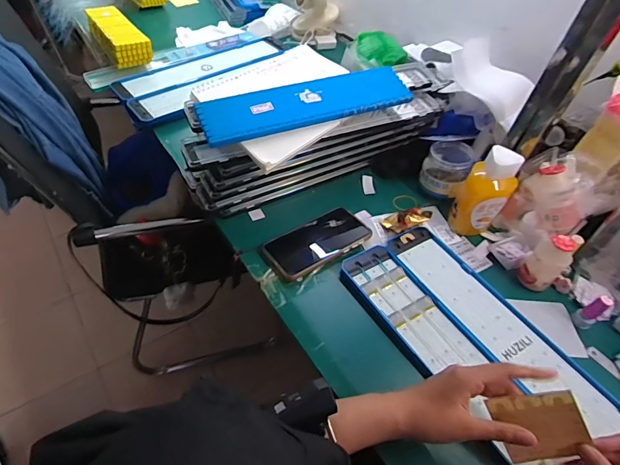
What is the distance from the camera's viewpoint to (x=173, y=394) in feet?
4.034

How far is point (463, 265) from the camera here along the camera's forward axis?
0.674 meters

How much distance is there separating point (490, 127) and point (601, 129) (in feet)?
0.511

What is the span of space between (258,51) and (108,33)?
368 millimetres

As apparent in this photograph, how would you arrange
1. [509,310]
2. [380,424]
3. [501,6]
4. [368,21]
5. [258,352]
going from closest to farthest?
[380,424] → [509,310] → [501,6] → [368,21] → [258,352]

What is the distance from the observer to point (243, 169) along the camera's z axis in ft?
2.064

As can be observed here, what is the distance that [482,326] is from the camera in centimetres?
61.0

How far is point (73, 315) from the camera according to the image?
1368 mm

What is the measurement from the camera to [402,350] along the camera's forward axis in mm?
562

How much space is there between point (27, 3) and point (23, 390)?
1.912 m

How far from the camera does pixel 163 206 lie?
34.98 inches

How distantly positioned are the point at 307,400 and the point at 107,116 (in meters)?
1.026

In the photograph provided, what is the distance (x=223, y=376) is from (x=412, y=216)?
2.892ft

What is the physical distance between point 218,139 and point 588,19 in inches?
19.94

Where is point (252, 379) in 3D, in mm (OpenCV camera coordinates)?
(-191, 475, 1307)

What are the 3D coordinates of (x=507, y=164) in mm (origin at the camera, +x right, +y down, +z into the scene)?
(297, -103, 663)

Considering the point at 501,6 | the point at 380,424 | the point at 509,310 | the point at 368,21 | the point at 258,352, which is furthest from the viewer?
the point at 258,352

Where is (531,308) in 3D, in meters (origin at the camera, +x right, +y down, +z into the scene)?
(0.316, 0.110, 0.634)

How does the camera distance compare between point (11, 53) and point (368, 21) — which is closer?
point (11, 53)

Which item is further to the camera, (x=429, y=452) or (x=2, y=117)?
(x=2, y=117)

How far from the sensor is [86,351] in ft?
4.209

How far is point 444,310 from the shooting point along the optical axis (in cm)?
60.9
